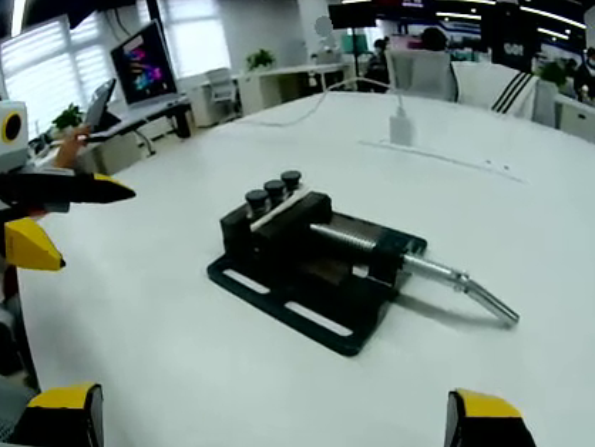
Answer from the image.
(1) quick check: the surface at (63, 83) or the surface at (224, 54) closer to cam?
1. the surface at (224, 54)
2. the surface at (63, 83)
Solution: 2
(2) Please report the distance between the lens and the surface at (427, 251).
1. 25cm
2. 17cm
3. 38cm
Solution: 1
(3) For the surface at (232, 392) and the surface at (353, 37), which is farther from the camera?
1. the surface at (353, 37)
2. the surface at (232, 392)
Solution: 1
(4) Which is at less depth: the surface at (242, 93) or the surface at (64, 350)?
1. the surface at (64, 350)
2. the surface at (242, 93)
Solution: 1
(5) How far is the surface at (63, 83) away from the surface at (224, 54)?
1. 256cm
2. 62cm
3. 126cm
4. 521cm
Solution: 1
